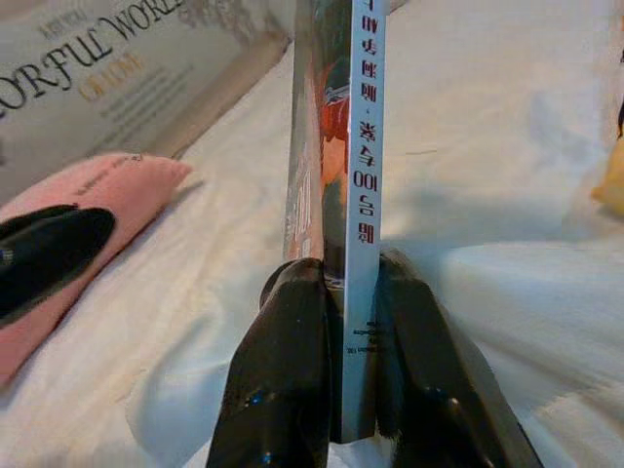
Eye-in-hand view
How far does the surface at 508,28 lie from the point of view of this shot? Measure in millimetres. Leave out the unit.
508
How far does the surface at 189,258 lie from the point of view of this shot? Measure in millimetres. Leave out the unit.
467
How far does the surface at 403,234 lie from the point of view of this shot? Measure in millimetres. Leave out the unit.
310
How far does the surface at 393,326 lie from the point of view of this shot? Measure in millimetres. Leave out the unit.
63
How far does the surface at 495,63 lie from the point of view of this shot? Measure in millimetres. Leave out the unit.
450
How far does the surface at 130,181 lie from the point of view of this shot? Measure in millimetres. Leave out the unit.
569
